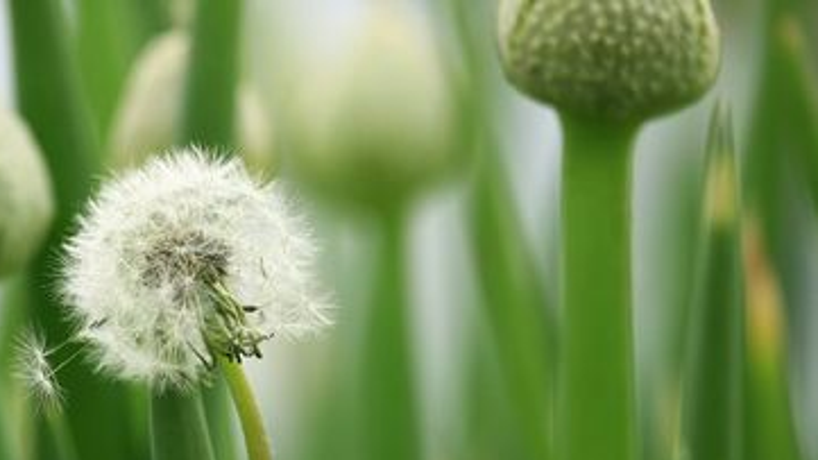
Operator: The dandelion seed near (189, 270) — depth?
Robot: 54.5 centimetres
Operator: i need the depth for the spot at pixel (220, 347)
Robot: 54.5 centimetres
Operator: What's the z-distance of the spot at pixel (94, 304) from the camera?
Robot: 55.3 centimetres
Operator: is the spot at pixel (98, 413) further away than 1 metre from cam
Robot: nope
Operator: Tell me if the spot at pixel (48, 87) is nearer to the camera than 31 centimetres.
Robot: nope
